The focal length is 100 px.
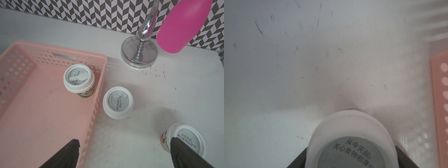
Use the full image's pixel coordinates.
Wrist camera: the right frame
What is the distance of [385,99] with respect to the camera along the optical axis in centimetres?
13.2

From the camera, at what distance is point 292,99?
147 millimetres

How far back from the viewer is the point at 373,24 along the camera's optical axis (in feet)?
0.427

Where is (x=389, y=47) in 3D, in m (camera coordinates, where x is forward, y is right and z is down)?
(0.129, 0.070, -0.044)

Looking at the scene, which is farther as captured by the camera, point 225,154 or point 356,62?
point 225,154

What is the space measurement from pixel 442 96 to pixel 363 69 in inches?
3.94

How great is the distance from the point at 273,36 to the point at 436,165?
0.937 ft

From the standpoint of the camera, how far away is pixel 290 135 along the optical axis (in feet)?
0.494

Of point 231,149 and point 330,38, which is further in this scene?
point 231,149

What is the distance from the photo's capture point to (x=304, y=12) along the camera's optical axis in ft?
0.458

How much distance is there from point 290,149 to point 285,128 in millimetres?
30

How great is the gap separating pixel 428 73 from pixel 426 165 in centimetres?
12.5

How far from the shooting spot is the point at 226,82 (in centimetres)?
15.6

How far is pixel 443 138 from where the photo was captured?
0.116 metres

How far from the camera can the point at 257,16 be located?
147 mm

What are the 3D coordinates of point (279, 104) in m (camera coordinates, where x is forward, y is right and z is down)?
(0.150, -0.080, 0.028)

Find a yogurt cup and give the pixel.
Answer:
(350, 131)
